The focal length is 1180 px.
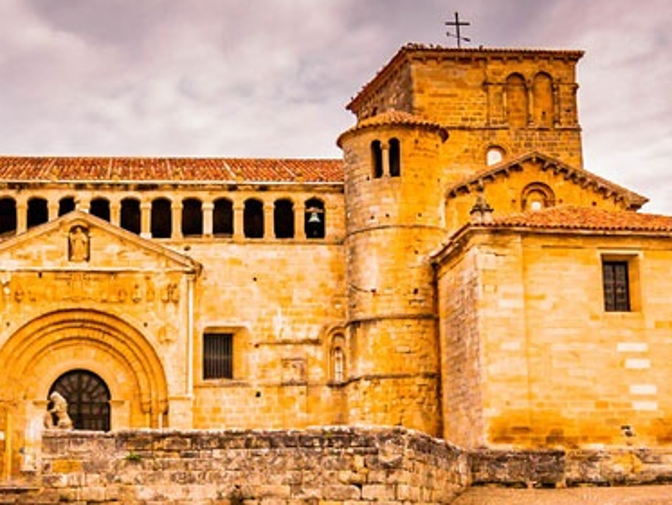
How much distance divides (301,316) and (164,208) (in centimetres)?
621

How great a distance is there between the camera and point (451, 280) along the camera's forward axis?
34939 mm

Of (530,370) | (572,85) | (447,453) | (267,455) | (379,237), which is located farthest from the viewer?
(572,85)

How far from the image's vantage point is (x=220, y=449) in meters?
18.5

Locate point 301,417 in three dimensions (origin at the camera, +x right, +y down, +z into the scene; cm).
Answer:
(-114, 543, 3847)

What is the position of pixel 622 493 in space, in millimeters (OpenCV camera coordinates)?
(6143, 5204, 25706)

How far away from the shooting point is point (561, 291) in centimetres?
3200

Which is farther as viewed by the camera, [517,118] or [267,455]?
[517,118]

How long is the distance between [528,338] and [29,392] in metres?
15.4

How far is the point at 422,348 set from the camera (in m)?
36.3

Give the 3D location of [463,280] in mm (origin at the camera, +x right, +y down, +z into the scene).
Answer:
(3522, 802, 33134)

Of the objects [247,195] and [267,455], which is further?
[247,195]

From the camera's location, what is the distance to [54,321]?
118ft

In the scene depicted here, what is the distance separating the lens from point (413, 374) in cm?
3607

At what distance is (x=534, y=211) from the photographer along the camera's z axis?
35.3 m

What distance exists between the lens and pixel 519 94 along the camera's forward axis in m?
43.7

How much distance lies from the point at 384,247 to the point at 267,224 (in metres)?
5.08

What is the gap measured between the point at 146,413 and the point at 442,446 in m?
15.2

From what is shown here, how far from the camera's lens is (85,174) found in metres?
40.9

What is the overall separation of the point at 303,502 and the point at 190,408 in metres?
17.6

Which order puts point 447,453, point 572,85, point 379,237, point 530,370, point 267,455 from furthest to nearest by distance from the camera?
point 572,85 → point 379,237 → point 530,370 → point 447,453 → point 267,455

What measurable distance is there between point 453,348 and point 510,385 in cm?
354

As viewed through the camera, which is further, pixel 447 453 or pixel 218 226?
pixel 218 226
